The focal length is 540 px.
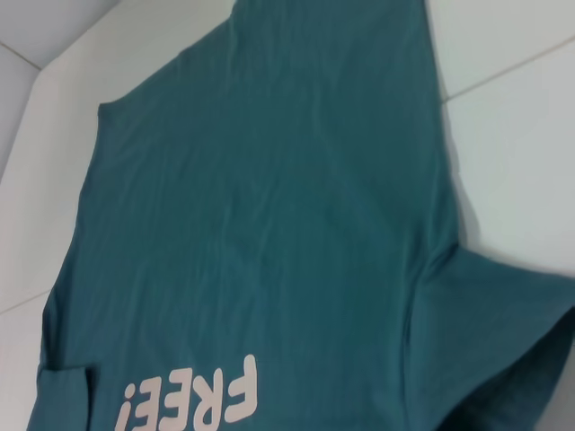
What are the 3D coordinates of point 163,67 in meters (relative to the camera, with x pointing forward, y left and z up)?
(0.773, 0.184, 0.211)

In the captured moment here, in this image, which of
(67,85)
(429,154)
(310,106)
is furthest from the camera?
(67,85)

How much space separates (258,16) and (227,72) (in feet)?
0.26

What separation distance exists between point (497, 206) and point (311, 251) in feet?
0.49

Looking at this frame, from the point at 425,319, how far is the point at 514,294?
5.6cm

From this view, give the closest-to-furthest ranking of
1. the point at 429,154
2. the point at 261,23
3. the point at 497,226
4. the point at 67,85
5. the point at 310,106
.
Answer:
the point at 497,226 < the point at 429,154 < the point at 310,106 < the point at 261,23 < the point at 67,85

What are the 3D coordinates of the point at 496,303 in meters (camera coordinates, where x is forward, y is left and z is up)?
(0.323, -0.120, -0.051)

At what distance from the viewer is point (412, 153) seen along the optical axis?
0.41m

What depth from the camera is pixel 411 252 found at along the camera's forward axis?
376 millimetres

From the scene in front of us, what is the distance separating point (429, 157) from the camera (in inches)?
15.81

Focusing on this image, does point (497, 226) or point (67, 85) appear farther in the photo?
point (67, 85)

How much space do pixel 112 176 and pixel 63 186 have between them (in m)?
0.15

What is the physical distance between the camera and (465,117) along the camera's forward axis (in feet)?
1.30

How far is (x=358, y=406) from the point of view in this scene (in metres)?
0.35

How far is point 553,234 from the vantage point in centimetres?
32.1

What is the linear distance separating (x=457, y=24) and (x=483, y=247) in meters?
0.20

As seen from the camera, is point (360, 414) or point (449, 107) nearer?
point (360, 414)

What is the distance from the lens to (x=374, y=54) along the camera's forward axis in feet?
1.61

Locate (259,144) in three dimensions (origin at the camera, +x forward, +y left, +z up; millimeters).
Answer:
(547, 34, 74)

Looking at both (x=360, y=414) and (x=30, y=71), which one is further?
(x=30, y=71)

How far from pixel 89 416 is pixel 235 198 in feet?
0.84

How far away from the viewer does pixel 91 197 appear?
2.453 ft

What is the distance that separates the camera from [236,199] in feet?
1.75
